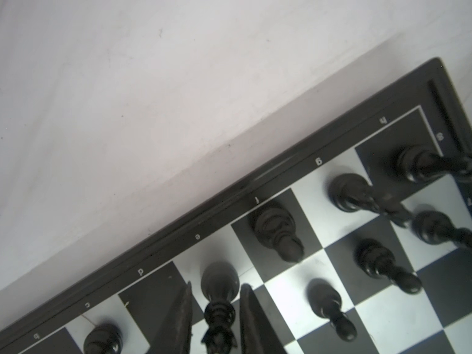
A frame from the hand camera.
1. When laying out callouts, which side of the pawn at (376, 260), right or left, is nearer the gripper?
A. left
B. right
A
2. If you push the pawn sideways from its left side, as seen from the camera, does it move away from the gripper or toward the gripper?
A. toward the gripper
B. away from the gripper
B
